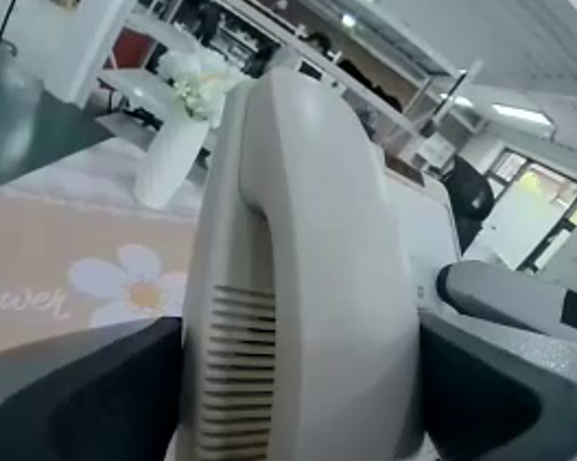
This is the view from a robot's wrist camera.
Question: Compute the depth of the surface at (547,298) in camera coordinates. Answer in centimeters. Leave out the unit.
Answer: 13.7

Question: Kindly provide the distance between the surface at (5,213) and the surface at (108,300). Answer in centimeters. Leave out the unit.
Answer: 16.8

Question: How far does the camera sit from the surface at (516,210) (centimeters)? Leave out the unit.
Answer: 455.7

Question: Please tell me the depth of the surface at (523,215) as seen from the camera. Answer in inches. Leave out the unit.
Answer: 174.7

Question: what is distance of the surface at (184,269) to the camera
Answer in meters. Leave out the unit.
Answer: 0.477

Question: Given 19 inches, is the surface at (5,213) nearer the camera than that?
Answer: Yes

